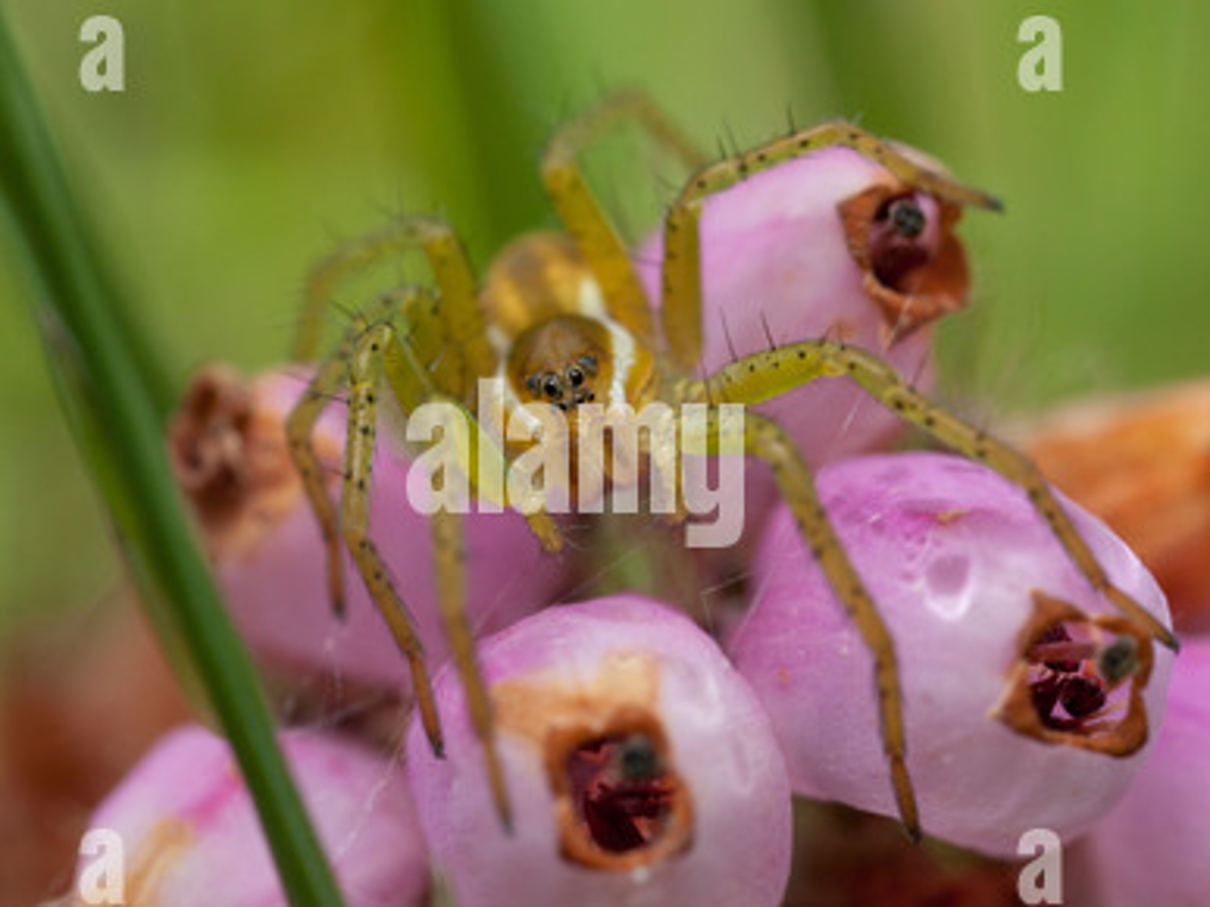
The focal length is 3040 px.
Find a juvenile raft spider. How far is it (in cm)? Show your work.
Pixel: (608, 358)
Opposite edges: (295, 351), (1164, 627)
Span in the image = √((1164 − 295)² + (627 − 351)²) = 912 px
True span ≈ 1.5 cm
Distance = focal length × true span ÷ span in the image = 3040 × 1.5 ÷ 912 = 5.0 cm
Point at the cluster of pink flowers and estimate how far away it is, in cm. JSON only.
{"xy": [730, 686], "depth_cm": 4.0}
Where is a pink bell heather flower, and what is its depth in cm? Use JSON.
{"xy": [958, 652], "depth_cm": 4.0}
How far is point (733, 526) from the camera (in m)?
0.05
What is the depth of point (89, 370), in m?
0.04
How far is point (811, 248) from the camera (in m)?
0.05
